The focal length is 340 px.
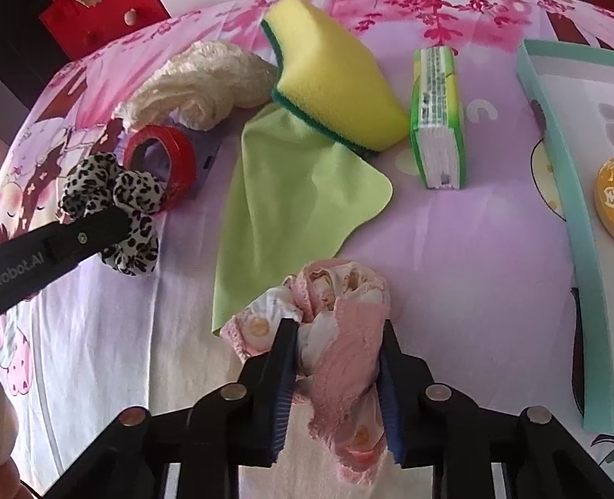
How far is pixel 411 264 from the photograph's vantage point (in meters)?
0.153

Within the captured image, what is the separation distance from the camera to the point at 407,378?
3.38 inches

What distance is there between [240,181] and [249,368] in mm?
117

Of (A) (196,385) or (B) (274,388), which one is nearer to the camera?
(B) (274,388)

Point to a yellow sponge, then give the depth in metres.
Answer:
(334, 77), 0.129 metres

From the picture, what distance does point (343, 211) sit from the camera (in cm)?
16.9

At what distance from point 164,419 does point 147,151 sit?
172mm

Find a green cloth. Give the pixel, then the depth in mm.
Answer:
[292, 193], 178 mm

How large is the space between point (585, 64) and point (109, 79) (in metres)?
0.478

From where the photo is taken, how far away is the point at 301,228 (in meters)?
0.172

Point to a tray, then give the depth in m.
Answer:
(574, 195), 0.119 m

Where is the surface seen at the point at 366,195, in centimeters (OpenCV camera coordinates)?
(2.9, -2.7, 16.6)

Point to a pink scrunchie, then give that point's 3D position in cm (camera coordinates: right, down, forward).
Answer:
[341, 320], at (1.1, 2.3, 11.0)

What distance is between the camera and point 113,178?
165mm

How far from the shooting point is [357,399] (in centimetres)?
10.0

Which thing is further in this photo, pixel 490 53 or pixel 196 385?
pixel 490 53

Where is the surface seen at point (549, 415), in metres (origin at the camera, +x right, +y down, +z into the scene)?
(0.058, 0.042, 0.060)

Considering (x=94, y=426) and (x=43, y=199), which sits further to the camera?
(x=43, y=199)

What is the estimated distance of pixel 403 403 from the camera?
0.251 ft

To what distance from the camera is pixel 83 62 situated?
1.261ft

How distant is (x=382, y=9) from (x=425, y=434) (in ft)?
1.019
